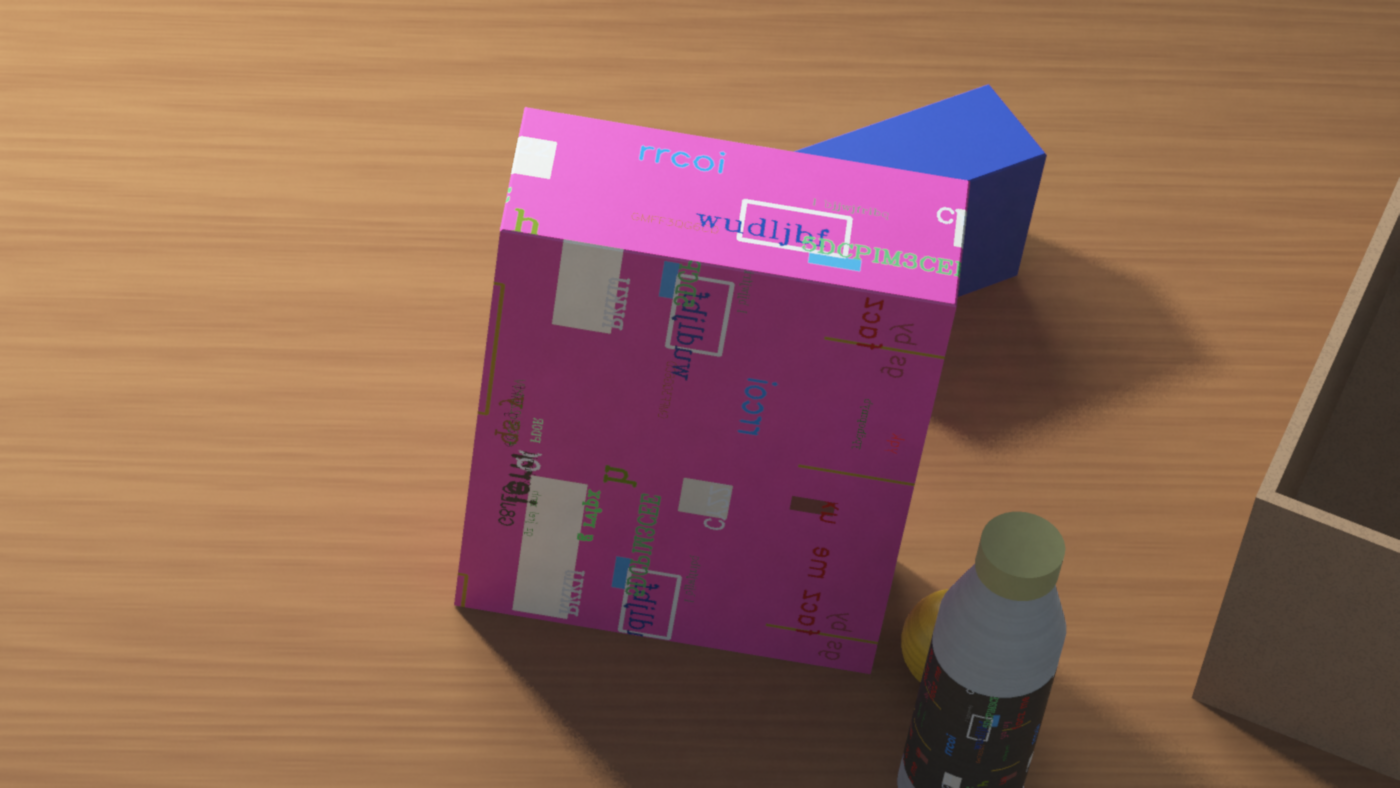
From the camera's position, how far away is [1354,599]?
5.619ft

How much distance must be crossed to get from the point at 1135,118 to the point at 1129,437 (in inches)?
7.12

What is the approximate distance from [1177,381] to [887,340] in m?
0.287

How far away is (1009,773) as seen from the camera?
170.5 centimetres

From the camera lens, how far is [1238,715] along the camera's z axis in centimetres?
178.2

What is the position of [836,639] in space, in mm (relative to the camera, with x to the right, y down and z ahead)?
(51, 92, 1761)

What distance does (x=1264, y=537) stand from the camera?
5.606 ft

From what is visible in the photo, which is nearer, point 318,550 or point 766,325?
point 766,325

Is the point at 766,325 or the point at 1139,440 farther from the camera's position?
the point at 1139,440

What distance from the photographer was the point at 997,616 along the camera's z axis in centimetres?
164.5

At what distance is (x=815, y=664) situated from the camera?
5.819 feet

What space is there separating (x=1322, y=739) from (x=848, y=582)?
19.4 centimetres

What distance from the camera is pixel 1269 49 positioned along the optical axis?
2.028m

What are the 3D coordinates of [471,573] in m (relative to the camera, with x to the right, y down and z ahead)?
(-0.086, 0.067, 1.757)

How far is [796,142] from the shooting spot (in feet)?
6.420

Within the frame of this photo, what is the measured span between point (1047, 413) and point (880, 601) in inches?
6.50

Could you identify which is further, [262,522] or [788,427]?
[262,522]
